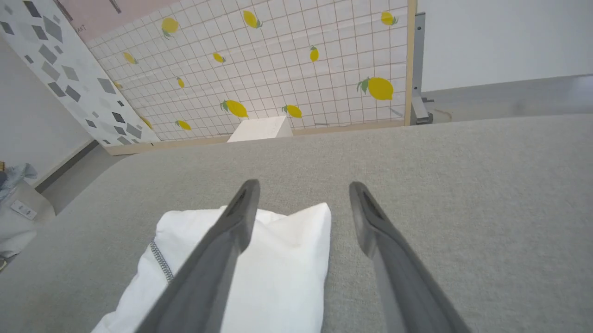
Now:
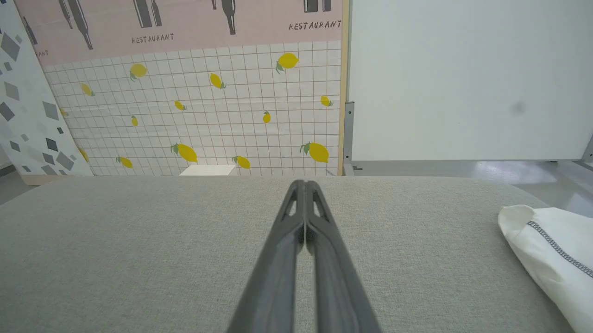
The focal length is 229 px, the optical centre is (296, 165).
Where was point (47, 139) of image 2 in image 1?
[113, 113]
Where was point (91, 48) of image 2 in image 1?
[119, 11]
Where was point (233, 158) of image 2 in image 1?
[283, 108]
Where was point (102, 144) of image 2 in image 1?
[159, 110]
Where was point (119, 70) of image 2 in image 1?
[152, 31]
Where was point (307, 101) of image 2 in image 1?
[363, 22]
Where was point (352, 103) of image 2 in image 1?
[422, 15]
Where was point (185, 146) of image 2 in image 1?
[233, 102]
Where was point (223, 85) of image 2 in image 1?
[259, 23]
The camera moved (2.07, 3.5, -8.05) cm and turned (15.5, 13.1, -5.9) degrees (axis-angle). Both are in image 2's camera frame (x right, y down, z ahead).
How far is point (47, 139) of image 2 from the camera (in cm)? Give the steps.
Same point in image 1: (113, 113)
Lens distortion: too large to triangulate
Depth ≈ 108.5 cm
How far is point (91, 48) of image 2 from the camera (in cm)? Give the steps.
Same point in image 1: (119, 11)
Lens distortion: too large to triangulate
Depth ≈ 85.5 cm
